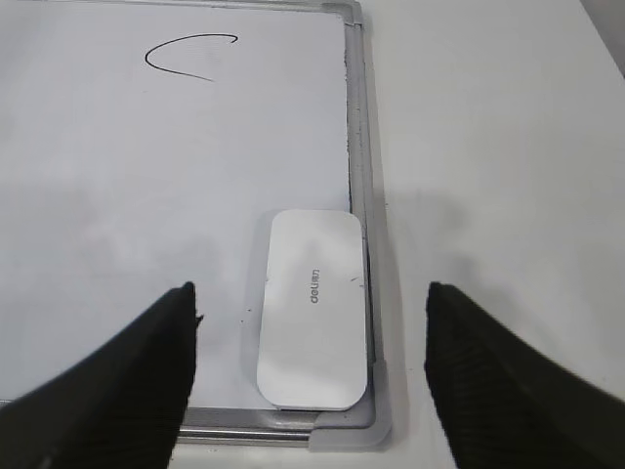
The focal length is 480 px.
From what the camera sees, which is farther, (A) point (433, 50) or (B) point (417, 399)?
(A) point (433, 50)

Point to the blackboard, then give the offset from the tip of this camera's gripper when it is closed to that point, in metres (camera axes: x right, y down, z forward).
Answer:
[117, 194], offset (-0.151, -0.042, 0.251)

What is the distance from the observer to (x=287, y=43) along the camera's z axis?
0.491 m

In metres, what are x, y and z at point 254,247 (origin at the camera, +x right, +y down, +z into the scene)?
(-0.044, 0.023, 0.350)

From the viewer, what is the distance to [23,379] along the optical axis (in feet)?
0.950

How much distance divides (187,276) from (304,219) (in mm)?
90

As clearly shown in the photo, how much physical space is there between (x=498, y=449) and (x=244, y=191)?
317mm

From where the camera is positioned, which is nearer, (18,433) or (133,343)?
(18,433)

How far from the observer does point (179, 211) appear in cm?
36.5

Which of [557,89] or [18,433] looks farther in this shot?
[557,89]

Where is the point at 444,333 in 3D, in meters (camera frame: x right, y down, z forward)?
(0.028, 0.025, 0.105)

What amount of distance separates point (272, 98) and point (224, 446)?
0.293 metres

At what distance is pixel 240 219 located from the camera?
14.32 inches

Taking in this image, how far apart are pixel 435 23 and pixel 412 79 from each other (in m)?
0.100

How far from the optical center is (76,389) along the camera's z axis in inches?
2.98

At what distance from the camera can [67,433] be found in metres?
0.064

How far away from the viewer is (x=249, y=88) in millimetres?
449

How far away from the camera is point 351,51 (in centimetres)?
48.8

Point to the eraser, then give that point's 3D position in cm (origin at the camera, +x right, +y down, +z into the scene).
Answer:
(313, 309), at (0.0, 5.5, 28.7)
